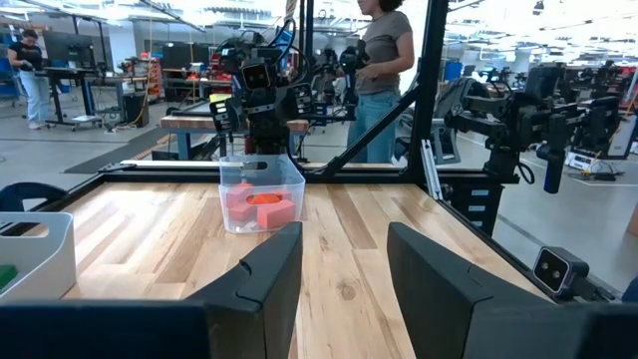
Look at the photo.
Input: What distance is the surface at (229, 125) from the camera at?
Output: 0.65 metres or so.
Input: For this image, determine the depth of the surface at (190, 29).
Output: The camera is 4.43 metres from the surface at (190, 29).
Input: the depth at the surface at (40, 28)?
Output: About 4.17 metres from the camera.
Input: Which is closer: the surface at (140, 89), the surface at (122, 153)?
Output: The surface at (122, 153), by the look of it.
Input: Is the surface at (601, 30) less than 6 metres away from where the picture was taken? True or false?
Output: True.
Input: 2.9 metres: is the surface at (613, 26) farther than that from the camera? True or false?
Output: True.
